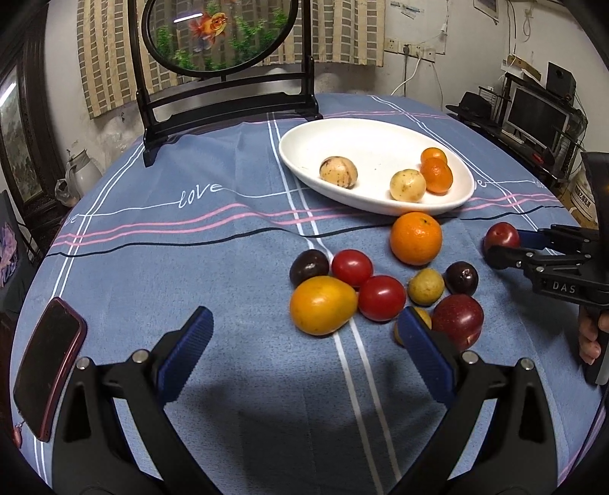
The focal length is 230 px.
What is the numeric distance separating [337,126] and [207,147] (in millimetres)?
218

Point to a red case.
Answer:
(46, 377)

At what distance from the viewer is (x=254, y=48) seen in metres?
0.324

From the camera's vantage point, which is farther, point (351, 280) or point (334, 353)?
point (351, 280)

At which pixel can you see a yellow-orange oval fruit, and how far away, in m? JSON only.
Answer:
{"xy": [323, 305], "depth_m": 0.127}

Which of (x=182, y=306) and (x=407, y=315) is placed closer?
(x=407, y=315)

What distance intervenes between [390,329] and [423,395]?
0.053 metres

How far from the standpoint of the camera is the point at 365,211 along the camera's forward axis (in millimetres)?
227

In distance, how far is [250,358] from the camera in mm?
132

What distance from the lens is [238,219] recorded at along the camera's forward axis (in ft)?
0.688

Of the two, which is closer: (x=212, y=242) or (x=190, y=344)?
(x=190, y=344)

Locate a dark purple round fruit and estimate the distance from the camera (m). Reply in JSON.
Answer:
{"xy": [308, 267], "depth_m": 0.159}

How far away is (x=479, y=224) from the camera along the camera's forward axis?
0.210m

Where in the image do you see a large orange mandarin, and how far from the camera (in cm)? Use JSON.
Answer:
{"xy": [415, 237], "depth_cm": 16.4}

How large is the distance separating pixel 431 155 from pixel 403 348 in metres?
0.245

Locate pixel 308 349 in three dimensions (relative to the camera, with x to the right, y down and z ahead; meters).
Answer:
(0.002, 0.068, 0.138)

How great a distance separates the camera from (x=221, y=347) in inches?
5.37

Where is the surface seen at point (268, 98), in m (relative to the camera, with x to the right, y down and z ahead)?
(-0.072, -0.290, 0.408)

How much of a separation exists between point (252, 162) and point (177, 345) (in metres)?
0.272

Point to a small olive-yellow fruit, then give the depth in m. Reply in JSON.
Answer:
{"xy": [425, 286], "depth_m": 0.145}

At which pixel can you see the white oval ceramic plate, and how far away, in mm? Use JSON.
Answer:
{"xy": [305, 152], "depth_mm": 299}

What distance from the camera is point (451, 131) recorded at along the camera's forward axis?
0.402 meters

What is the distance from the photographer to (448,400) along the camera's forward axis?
0.054 m
